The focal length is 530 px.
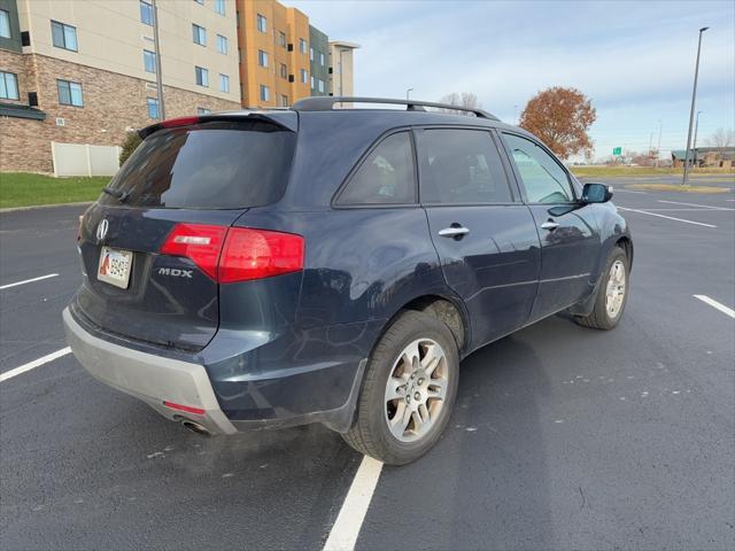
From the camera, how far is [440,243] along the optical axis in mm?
2795

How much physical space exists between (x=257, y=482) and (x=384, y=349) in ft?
3.01

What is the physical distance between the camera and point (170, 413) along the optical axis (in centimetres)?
233

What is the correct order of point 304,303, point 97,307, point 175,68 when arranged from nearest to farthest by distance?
point 304,303 → point 97,307 → point 175,68

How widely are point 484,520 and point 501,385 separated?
1.46 metres

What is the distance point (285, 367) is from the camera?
2.22 meters

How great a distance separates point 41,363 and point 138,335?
2.34 metres

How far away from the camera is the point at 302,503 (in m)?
2.47

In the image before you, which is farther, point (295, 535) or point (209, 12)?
point (209, 12)

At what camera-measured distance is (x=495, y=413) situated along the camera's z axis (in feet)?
10.8

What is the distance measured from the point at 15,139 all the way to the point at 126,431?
29.8 meters

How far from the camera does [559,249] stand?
3.79 meters

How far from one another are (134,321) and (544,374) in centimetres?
282

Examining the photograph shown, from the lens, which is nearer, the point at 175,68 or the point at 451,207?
the point at 451,207

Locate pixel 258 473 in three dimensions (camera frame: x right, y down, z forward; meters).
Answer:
(-0.55, 1.00, 2.70)

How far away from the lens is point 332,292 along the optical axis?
2.29 meters

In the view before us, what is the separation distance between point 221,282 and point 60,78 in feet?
108

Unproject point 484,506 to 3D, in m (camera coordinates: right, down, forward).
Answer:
(0.53, 1.05, 2.43)

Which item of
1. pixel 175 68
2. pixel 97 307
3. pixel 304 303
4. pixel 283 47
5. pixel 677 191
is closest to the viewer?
pixel 304 303

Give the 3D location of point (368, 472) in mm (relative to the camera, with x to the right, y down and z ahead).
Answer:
(3, 1005, 2719)

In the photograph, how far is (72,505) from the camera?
2.47m

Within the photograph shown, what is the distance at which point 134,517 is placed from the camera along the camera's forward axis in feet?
7.83
